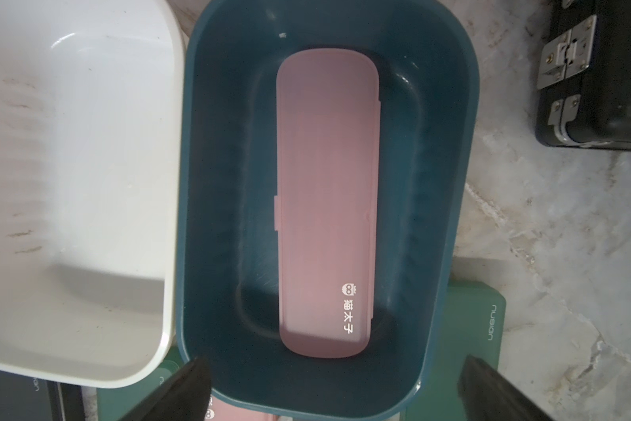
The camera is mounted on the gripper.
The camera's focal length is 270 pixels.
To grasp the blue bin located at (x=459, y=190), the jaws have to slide right.
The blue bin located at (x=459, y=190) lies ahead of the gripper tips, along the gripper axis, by 8 cm.
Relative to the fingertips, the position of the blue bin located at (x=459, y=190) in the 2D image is higher.
